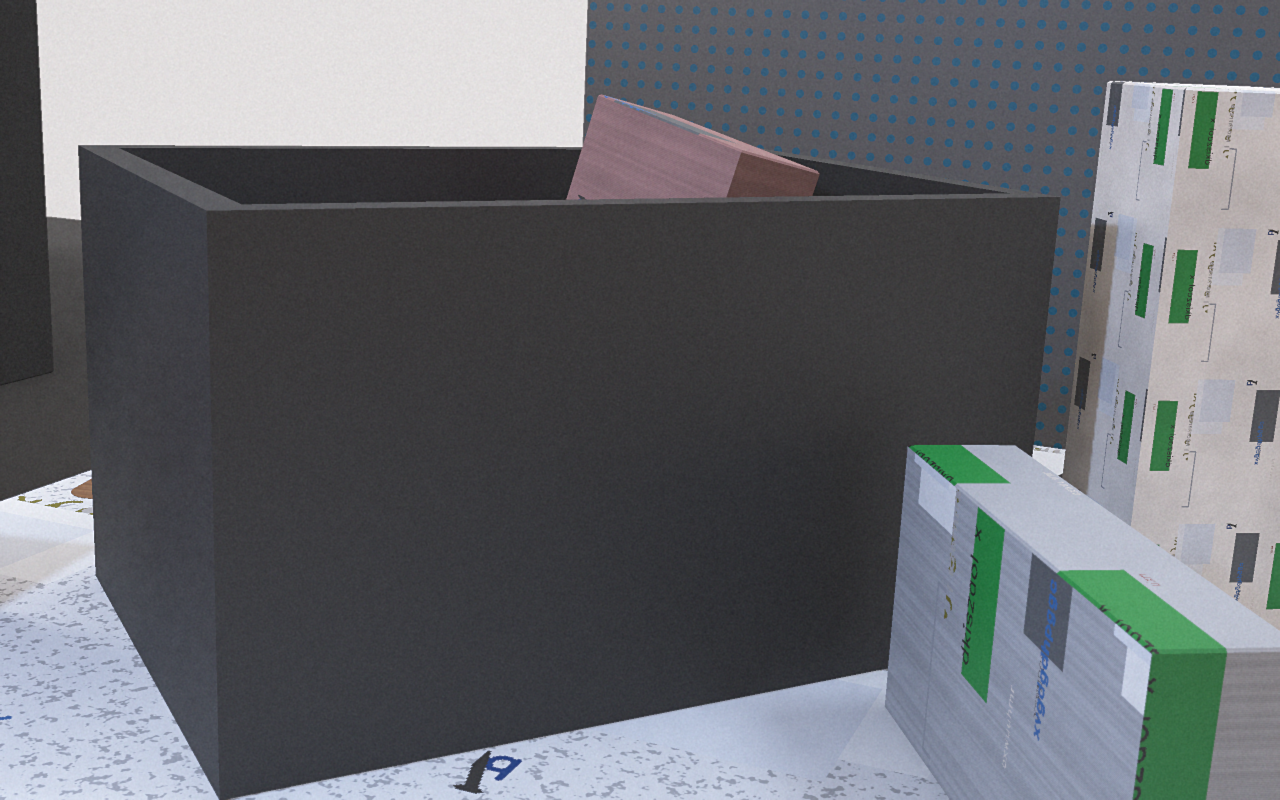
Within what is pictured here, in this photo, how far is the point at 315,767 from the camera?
454 millimetres

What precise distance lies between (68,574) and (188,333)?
22.5 cm

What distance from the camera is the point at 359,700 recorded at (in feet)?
1.50

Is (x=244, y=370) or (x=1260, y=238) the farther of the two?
(x=1260, y=238)

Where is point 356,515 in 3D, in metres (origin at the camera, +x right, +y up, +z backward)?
(-0.082, -0.033, -0.442)

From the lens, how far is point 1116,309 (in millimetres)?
564

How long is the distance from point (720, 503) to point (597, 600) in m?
0.05

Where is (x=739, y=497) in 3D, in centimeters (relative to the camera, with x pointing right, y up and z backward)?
(3.3, -3.2, -50.6)

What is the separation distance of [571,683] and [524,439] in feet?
0.28

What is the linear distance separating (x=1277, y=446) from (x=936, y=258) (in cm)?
14.8

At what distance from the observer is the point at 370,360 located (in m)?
0.43

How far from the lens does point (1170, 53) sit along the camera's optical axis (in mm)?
1077

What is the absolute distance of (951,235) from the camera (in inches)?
20.64

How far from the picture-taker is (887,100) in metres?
1.16

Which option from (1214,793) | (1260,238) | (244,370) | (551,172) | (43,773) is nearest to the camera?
(1214,793)

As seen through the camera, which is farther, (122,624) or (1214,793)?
(122,624)

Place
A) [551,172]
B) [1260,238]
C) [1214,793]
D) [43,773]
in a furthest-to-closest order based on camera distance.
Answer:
1. [551,172]
2. [1260,238]
3. [43,773]
4. [1214,793]

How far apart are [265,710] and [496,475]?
95mm

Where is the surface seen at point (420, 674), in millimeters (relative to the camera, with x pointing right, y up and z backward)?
(-66, -83, -464)

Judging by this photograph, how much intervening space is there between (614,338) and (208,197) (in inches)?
4.95

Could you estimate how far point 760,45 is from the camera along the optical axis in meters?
1.19

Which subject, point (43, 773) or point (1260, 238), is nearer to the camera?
point (43, 773)

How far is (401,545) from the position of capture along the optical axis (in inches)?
17.74
